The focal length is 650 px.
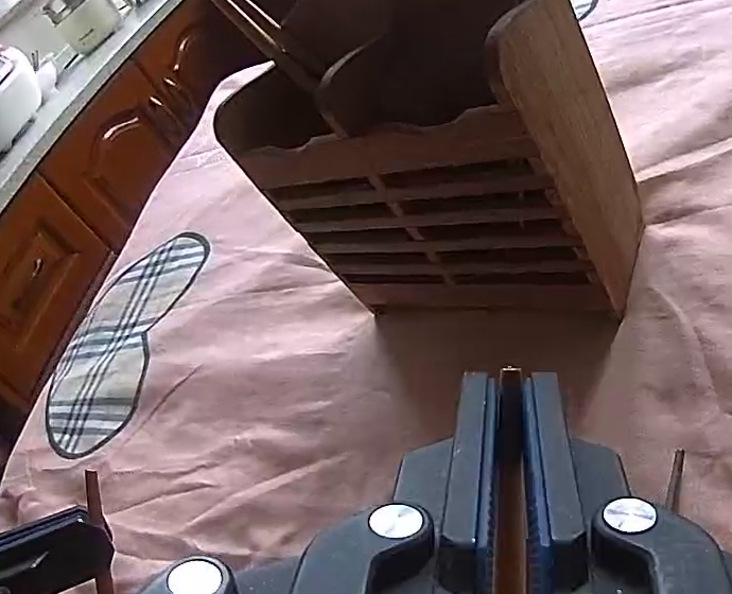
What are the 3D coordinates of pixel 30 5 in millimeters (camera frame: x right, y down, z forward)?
(-1007, -774, 1563)

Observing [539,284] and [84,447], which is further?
[84,447]

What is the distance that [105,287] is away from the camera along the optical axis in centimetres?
56.9

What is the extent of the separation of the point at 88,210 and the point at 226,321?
3.088 feet

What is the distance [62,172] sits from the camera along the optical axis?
116.6cm

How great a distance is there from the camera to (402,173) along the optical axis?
0.801ft

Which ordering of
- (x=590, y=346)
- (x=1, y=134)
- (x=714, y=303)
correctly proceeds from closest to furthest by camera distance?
1. (x=714, y=303)
2. (x=590, y=346)
3. (x=1, y=134)

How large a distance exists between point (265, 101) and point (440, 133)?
0.107m

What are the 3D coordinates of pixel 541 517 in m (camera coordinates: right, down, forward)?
(0.023, 0.031, 0.084)

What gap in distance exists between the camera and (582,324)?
27.0 cm

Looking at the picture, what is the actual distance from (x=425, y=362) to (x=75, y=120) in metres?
1.144

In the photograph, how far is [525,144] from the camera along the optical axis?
20.1 cm

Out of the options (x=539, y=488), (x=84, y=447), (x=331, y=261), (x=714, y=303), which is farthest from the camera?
(x=84, y=447)

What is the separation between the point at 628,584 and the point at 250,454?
28.0cm

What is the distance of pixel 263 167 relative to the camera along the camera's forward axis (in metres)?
0.280

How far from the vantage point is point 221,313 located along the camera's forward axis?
0.429 meters

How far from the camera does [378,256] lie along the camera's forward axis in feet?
0.996

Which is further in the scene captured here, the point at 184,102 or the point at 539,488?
the point at 184,102

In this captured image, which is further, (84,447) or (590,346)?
(84,447)

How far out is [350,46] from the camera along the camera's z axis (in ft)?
0.899

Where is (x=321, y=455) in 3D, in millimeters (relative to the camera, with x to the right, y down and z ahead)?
(-23, 76, 308)

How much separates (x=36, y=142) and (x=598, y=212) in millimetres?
1156

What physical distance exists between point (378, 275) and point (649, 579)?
0.254 meters
